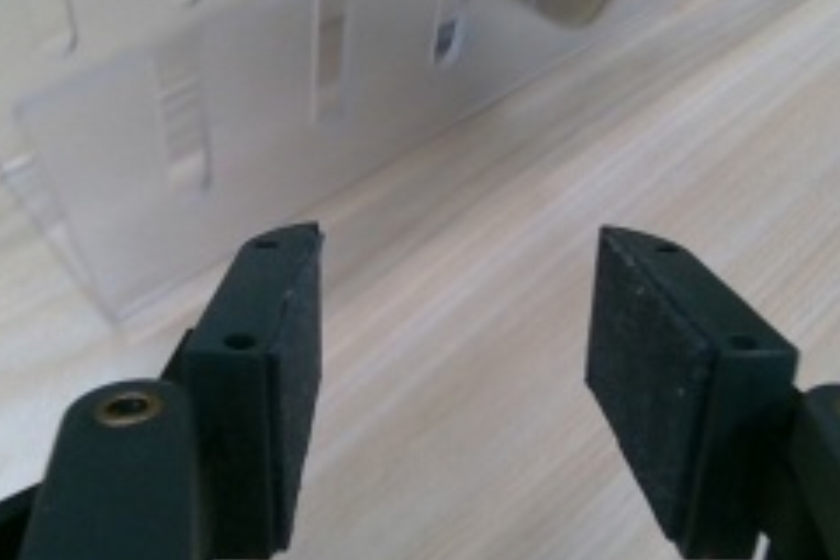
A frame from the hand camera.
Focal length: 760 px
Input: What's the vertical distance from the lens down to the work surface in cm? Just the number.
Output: 16.1
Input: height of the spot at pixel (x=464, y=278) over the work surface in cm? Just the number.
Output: 0.0
